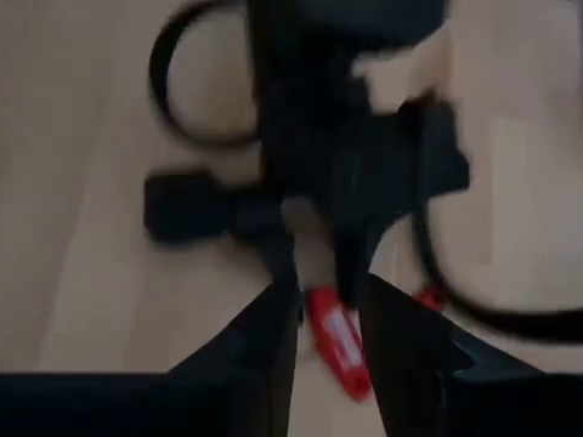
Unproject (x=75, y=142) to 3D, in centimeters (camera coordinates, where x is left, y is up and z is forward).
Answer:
(13.2, 4.7, 23.9)

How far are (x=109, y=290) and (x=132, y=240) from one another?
3.2cm

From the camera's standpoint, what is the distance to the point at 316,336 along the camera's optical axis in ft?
0.839

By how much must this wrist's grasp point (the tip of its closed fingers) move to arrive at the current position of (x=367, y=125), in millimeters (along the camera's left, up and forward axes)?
(-22, 59, 55)

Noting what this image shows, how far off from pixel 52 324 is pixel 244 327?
0.194 meters

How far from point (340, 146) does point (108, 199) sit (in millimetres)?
154

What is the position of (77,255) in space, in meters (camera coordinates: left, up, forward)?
(0.125, -0.022, 0.226)

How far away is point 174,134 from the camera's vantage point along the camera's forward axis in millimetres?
258

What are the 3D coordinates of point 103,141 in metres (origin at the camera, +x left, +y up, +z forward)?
(0.117, 0.048, 0.244)

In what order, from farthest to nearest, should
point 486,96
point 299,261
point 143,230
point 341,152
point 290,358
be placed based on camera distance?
point 486,96 → point 299,261 → point 143,230 → point 341,152 → point 290,358

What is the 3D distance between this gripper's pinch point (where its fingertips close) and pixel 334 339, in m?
0.156

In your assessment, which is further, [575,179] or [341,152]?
[575,179]

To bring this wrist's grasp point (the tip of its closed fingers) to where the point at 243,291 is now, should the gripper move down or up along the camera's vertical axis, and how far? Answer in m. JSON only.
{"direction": "down", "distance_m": 0.027}

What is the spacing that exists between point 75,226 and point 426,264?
0.239m

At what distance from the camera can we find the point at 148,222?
18.6cm

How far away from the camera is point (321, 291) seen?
259mm

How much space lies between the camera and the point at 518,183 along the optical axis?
13.29 inches

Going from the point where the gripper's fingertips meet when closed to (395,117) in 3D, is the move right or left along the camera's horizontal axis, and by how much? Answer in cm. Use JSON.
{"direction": "right", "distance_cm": 3.6}

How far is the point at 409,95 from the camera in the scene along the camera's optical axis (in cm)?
32.3

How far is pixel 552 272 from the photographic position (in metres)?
0.328

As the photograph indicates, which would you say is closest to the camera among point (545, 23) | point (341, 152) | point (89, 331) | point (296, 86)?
point (341, 152)

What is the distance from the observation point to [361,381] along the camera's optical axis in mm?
258

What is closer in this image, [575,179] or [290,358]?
[290,358]

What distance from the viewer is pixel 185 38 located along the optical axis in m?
0.275

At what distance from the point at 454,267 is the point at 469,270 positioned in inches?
0.53

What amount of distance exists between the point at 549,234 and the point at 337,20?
0.298 meters
